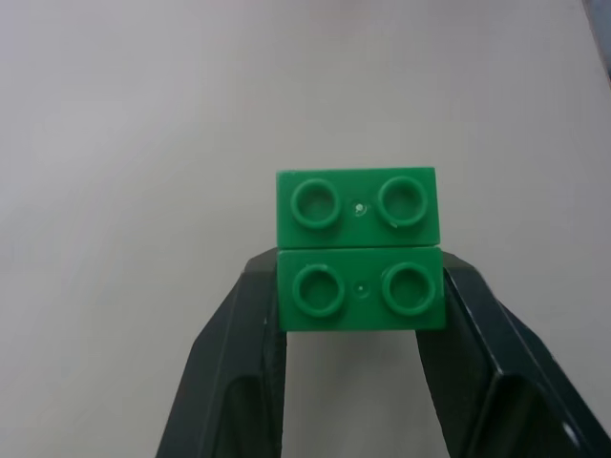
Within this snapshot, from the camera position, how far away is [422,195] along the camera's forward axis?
3.05 inches

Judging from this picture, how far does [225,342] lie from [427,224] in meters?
0.05

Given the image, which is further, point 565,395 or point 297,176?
point 297,176

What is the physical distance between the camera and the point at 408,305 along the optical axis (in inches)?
2.91

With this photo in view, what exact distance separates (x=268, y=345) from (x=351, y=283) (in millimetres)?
21

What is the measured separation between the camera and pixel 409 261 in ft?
0.25

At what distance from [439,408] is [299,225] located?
4.9 cm

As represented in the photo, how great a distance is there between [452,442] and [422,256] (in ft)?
0.12

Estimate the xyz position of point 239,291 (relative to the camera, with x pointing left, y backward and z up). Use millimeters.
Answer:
(13, -74, -12)

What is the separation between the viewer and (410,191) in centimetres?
7.9

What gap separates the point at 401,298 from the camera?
0.07m

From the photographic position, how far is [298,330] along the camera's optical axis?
0.08 meters

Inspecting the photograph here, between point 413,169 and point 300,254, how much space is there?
1.17 inches

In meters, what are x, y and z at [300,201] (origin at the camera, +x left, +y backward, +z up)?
(0.001, -0.080, 0.006)

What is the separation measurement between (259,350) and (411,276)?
0.03 meters

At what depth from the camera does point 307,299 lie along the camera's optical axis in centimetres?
7.6

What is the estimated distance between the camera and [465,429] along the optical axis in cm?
6.6

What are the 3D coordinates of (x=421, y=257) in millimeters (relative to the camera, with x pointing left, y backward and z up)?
(-23, -76, -5)

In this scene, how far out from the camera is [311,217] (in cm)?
8.0
